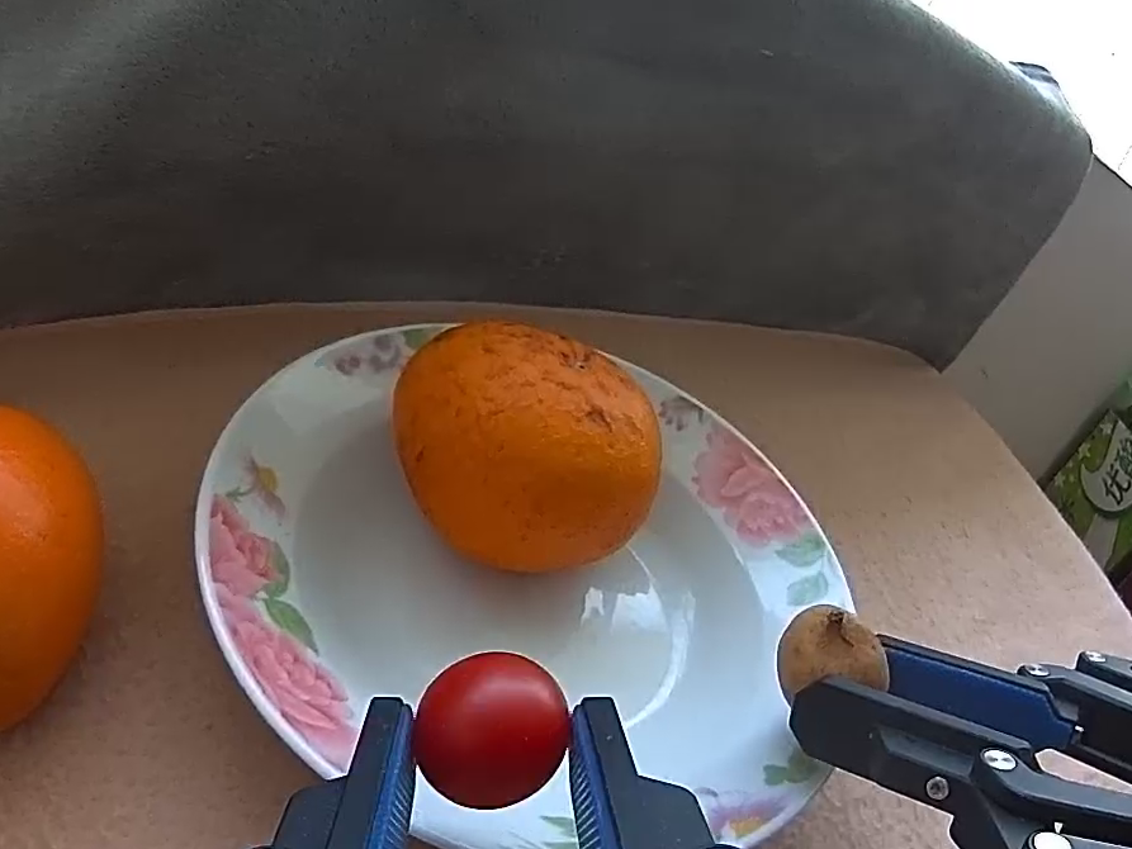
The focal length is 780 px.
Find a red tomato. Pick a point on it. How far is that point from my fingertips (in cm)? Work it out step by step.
Where the fingertips would meet: at (490, 723), depth: about 13.1 cm
Red tomato: at (489, 716), depth: about 11.2 cm
Forward = object depth - fingertip depth = 11.2 - 13.1 = -1.9 cm
Right of the fingertips: about 0.0 cm
Down from the fingertips: about -0.6 cm
Straight-line distance = sqrt(forward^2 + right^2 + down^2) = sqrt((-1.9)^2 + 0.0^2 + (-0.6)^2) = 2.0 cm
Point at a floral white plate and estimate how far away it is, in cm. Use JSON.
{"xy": [334, 596], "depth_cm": 18.8}
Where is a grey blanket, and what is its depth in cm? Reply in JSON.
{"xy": [320, 36], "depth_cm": 17.5}
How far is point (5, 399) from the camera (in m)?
0.20
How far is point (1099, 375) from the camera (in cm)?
54.3
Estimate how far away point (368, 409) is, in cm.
22.5
